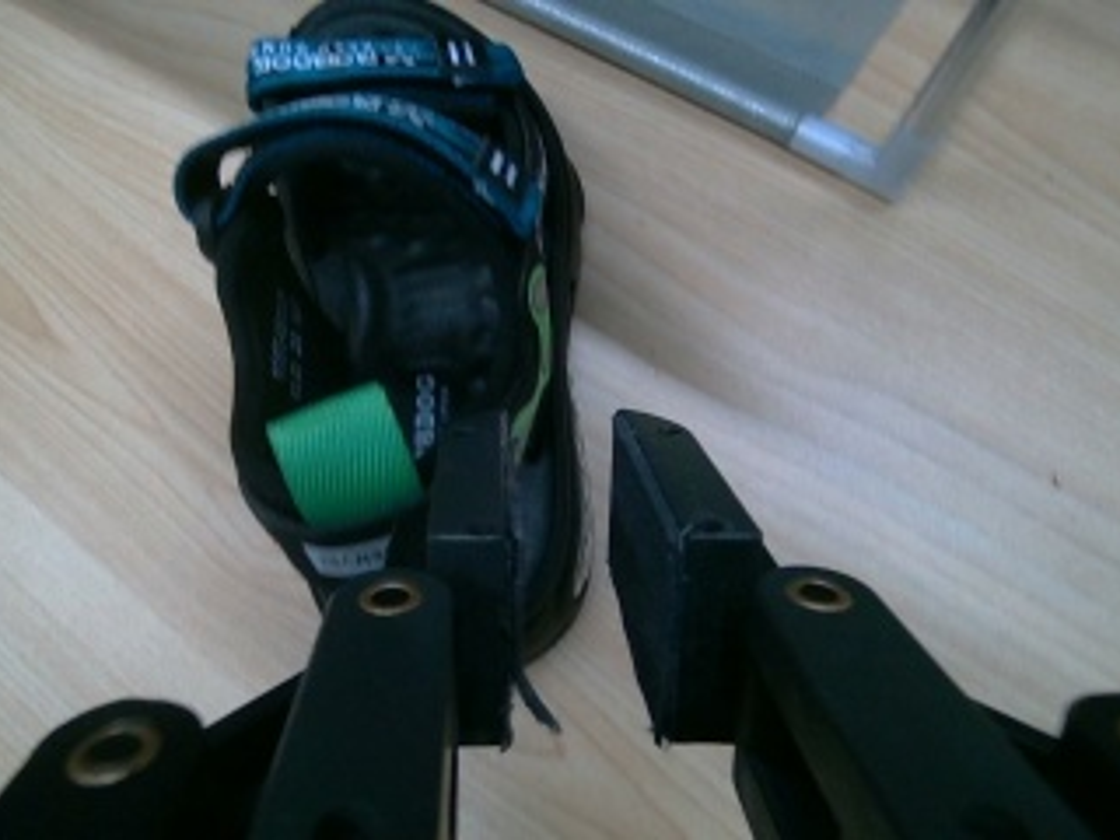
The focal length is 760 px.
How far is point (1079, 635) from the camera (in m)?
0.186
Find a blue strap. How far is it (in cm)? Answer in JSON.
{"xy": [295, 64], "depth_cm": 17.8}
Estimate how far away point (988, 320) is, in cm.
21.3
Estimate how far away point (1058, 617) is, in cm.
18.8
